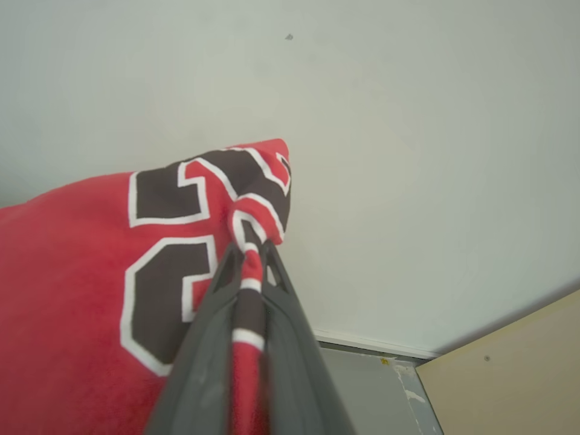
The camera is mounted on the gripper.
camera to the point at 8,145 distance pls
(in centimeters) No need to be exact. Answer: About 30 cm
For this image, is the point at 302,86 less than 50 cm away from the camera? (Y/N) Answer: Y
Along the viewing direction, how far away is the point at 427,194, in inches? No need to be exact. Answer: About 19 in
